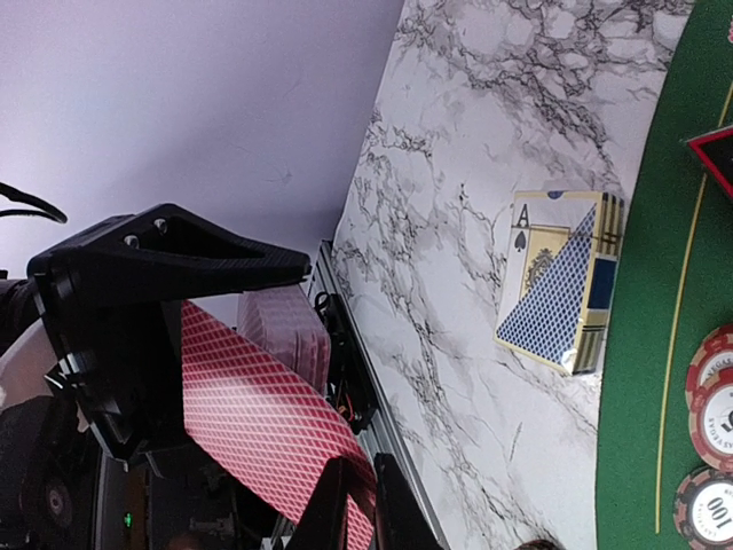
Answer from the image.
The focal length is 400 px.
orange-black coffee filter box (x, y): No orange-black coffee filter box visible.
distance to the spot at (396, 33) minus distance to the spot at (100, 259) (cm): 32.4
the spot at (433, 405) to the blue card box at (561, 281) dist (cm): 17.4
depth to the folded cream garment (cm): Not found.
